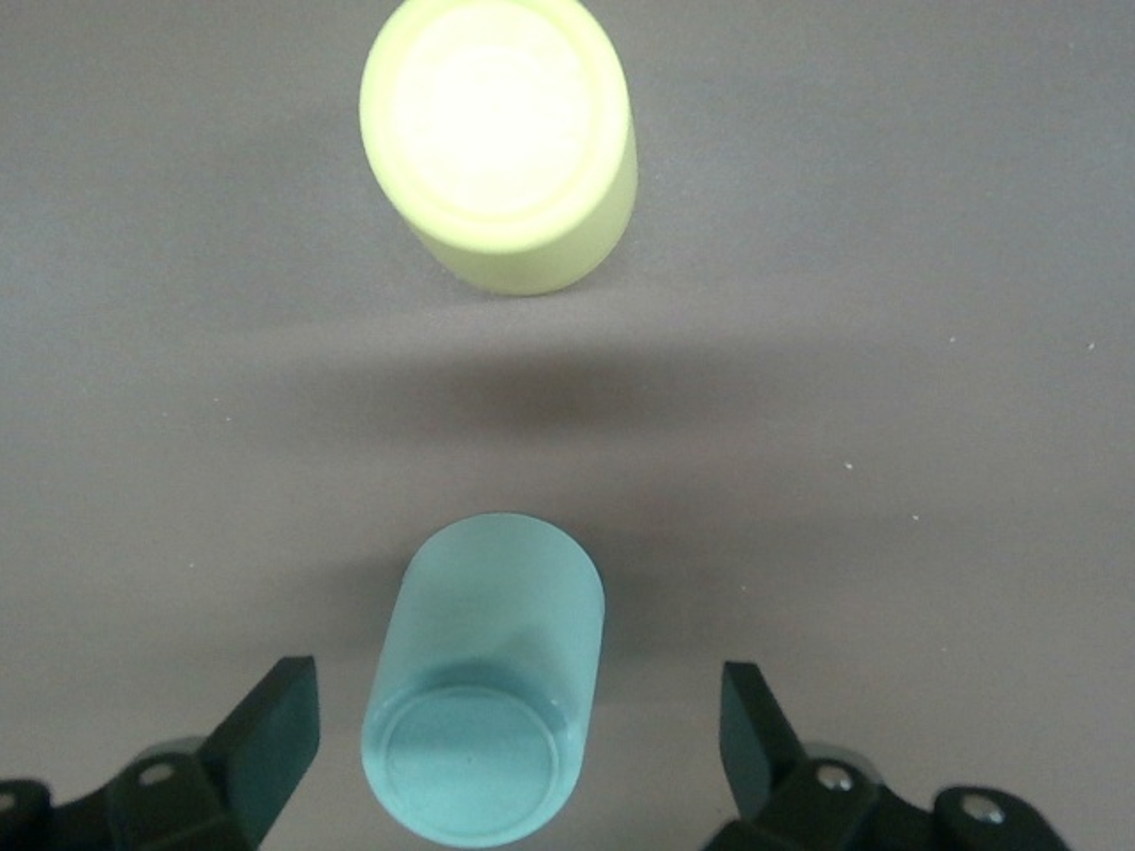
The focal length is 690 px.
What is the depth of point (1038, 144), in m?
0.220
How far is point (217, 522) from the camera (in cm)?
24.2
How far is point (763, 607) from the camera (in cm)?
25.0
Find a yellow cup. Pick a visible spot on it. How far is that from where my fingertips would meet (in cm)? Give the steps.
Where the fingertips would meet: pixel (526, 678), depth ≈ 16.4 cm
Yellow cup: pixel (493, 105), depth ≈ 13.9 cm
Forward = object depth - fingertip depth = 13.9 - 16.4 = -2.5 cm
Right of the fingertips ≈ -0.5 cm
Down from the fingertips ≈ -12.5 cm
Total distance = √(forward² + right² + down²) = √((-2.5)² + (-0.5)² + (-12.5)²) = 12.8 cm
